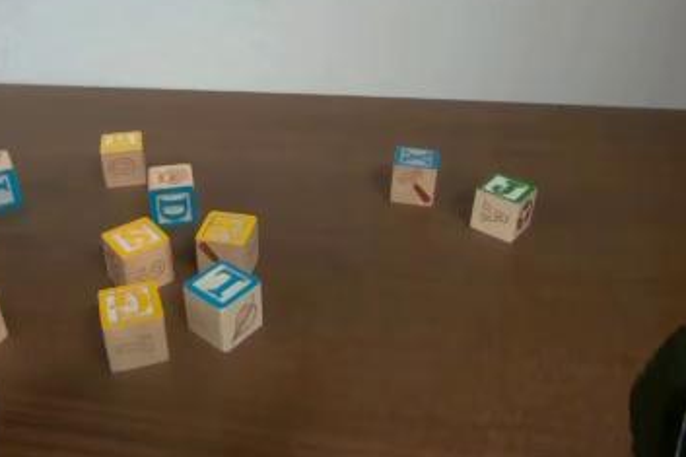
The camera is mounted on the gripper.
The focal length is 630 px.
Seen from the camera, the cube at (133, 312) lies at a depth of 12 inches.
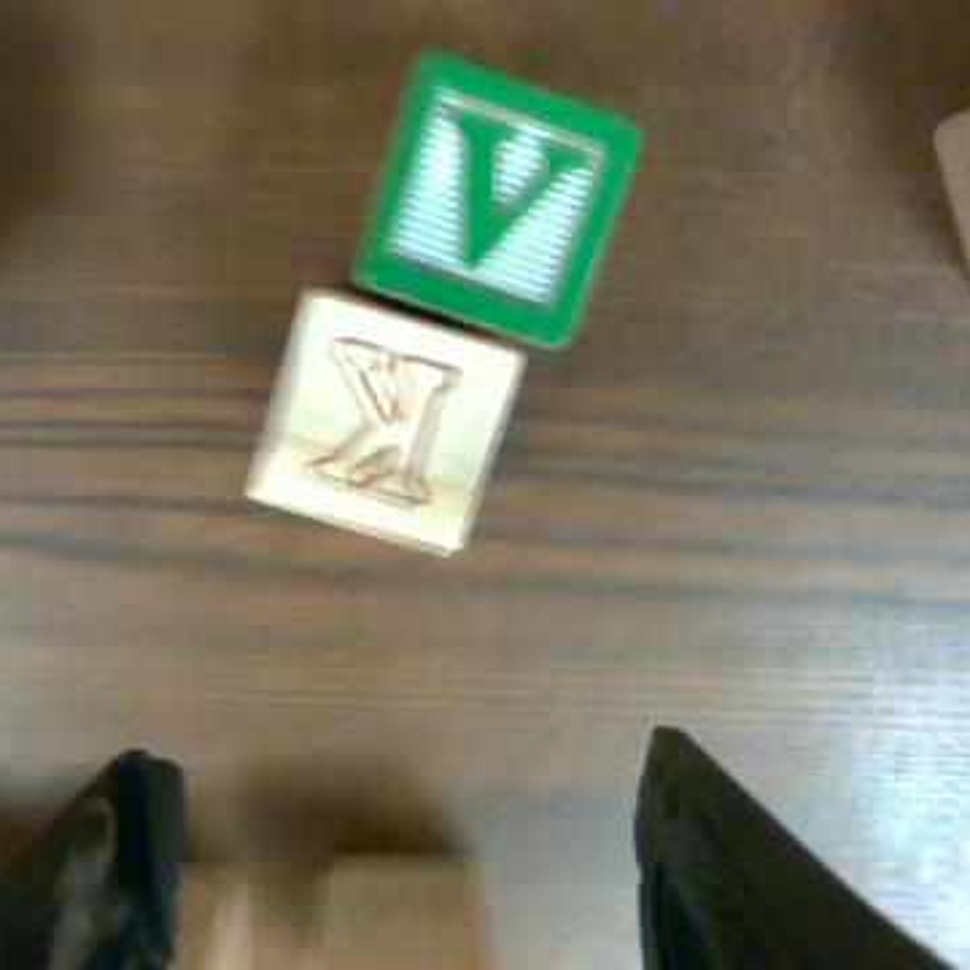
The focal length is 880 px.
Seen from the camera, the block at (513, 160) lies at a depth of 5 inches.
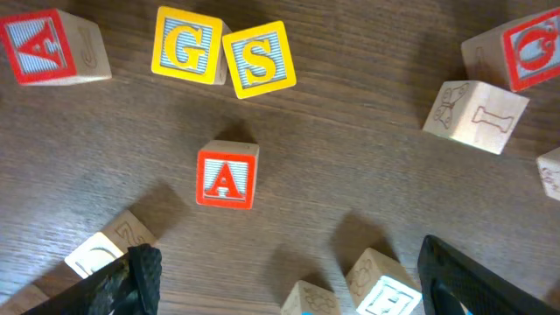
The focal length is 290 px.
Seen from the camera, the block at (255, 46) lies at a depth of 5 inches.
